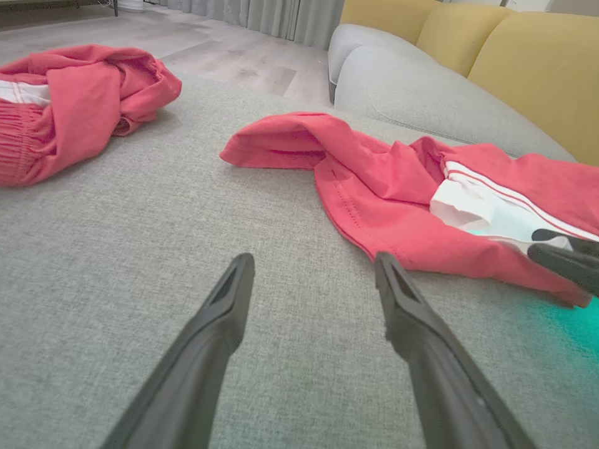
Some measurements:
front-most of the point at x=404, y=164, the point at x=588, y=56: The point at x=404, y=164
the point at x=272, y=71 depth (from camera): 206.1cm
true distance the point at x=23, y=315 to the point at x=272, y=71: 219.5cm
the point at x=15, y=22 depth: 172.7cm
shallower of the point at x=53, y=190 and the point at x=23, y=315: The point at x=23, y=315
the point at x=65, y=322 depth estimate: 13.5cm
the point at x=15, y=22 → the point at x=53, y=190 length: 240.0cm
